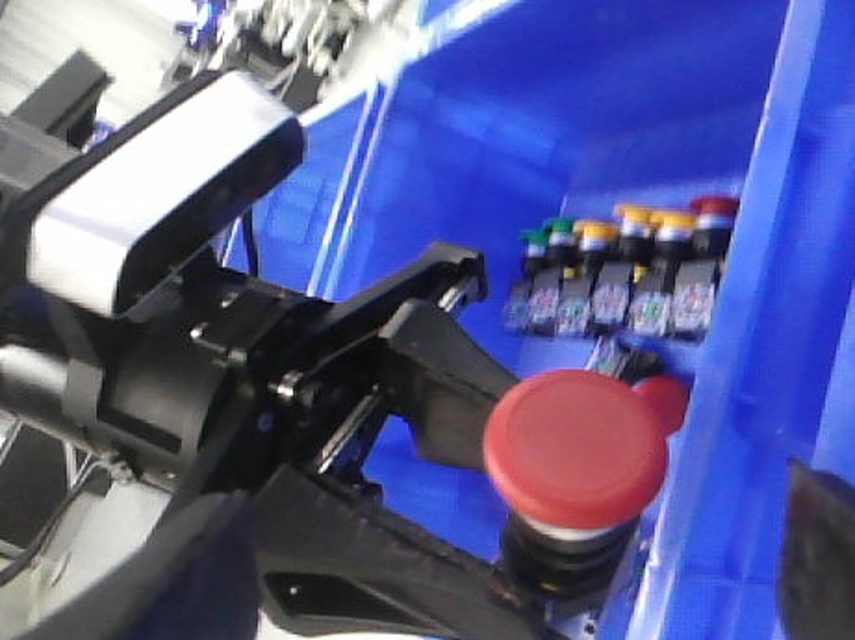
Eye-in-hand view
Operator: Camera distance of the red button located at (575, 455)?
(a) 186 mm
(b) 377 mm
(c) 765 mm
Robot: a
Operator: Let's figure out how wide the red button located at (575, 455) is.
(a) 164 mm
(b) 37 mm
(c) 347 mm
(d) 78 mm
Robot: b
